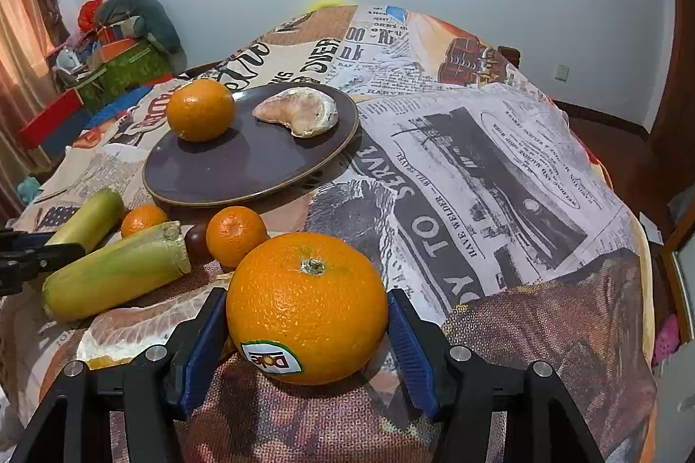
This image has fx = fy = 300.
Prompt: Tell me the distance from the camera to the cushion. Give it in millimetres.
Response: 1212 millimeters

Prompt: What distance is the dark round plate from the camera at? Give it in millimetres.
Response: 233 millimeters

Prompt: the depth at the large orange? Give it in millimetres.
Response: 93 millimeters

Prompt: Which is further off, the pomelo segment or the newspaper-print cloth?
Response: the pomelo segment

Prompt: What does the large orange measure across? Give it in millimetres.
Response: 58 millimeters

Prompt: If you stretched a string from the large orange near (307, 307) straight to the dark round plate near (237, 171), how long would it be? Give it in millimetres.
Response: 166 millimeters

